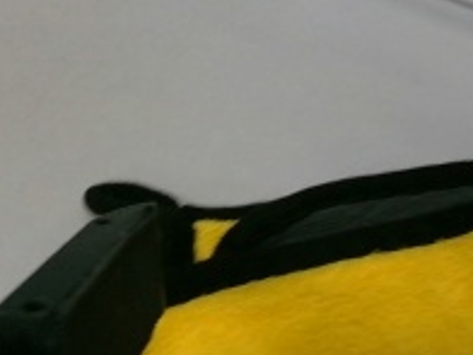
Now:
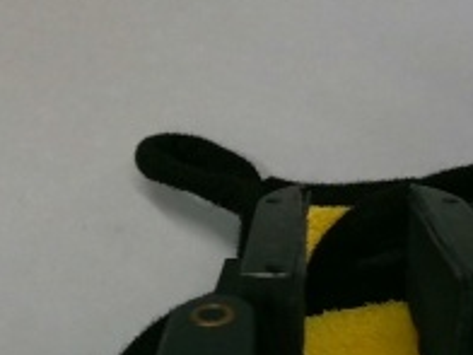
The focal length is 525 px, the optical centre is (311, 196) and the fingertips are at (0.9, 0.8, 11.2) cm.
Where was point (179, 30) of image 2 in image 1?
[123, 103]
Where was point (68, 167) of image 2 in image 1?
[33, 214]
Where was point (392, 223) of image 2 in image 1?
[272, 225]
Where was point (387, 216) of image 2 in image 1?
[267, 221]
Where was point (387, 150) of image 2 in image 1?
[284, 178]
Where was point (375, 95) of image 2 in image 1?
[276, 138]
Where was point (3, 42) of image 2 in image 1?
out of view
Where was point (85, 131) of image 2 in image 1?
[46, 185]
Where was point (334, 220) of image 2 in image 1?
[227, 229]
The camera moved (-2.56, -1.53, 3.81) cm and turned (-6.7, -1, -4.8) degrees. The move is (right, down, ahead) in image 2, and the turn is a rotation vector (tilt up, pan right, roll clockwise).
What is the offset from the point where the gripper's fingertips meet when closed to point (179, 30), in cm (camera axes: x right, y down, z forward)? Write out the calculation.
In image 1: (123, 103)
Lens distortion: small
Corrected for the turn = (123, 103) rotated by (6.7, 1, 4.8) degrees = (139, 23)
Parallax in x = 139 - 179 = -40 px
Pixels from centre = 139 - 311 = -172 px
Depth = (focal length * move right - pixels from centre * move ahead) / parallax = (525 * (-2.56) - (-172) * 3.81) / (-40) = (-1344 - (-655.32)) / (-40) = -688.68 / (-40) = 17.2 cm
Right of the camera = (x - centre x) * depth / focal length = (179 - 311) * 17.2 / 525 = -4.3 cm
Down from the camera = (y - centre y) * depth / focal length = (30 - 196) * 17.2 / 525 = -5.4 cm
Offset = (right, down, depth) - fingertips = (-4.3, -5.4, 17.2) - (0.9, 0.8, 11.2) = (-5.2, -6.2, 6.0) cm
Between the fingers? no
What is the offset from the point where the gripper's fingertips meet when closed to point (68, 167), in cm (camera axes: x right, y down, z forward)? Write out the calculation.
In image 1: (33, 214)
Lens distortion: small
Corrected for the turn = (33, 214) rotated by (6.7, 1, 4.8) degrees = (45, 130)
Parallax in y = 130 - 167 = -37 px
Pixels from centre = 130 - 196 = -66 px
Depth = (focal length * move down - pixels from centre * move ahead) / parallax = (525 * (-1.53) - (-66) * 3.81) / (-37) = (-803.25 - (-251.46)) / (-37) = -551.79 / (-37) = 14.9 cm
Right of the camera = (x - centre x) * depth / focal length = (68 - 311) * 14.9 / 525 = -6.9 cm
Down from the camera = (y - centre y) * depth / focal length = (167 - 196) * 14.9 / 525 = -0.8 cm
Offset = (right, down, depth) - fingertips = (-6.9, -0.8, 14.9) - (0.9, 0.8, 11.2) = (-7.8, -1.6, 3.7) cm
Between the fingers? no
